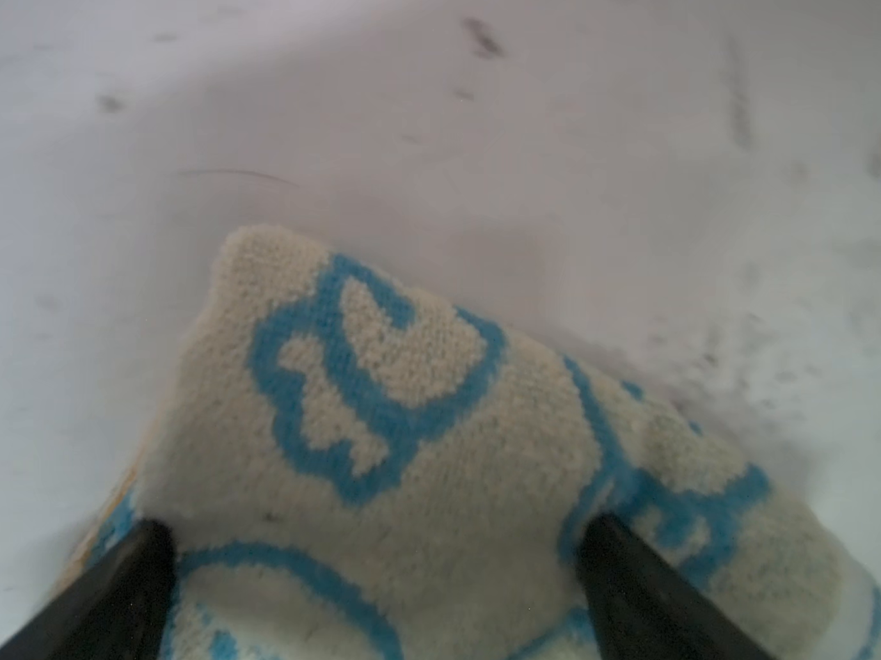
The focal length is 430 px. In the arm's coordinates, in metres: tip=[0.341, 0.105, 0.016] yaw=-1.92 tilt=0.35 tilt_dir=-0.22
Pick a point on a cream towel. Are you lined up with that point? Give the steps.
Cream towel: pixel (398, 440)
Going straight down, the gripper lands at: (381, 515)
Offset right in the image: about 0.004 m
Offset up in the image: about 0.022 m
Image right, in the arm's axes = (cos(yaw), sin(yaw)) = (cos(-1.92), sin(-1.92)) = (-0.342, -0.940)
Image up, in the arm's axes = (-sin(yaw), cos(yaw)) = (0.940, -0.342)
Move = offset right * image right + offset up * image up = 0.004 * (-0.342, -0.940) + 0.022 * (0.940, -0.342) = (0.019, -0.011) m
New position = tip + move = (0.341, 0.105) + (0.019, -0.011) = (0.360, 0.094) m
Length of the move = sqrt(0.019^2 + (-0.011)^2) = 0.022 m
Lined up (within 0.02 m)? 0.022 >= 0.02, so no
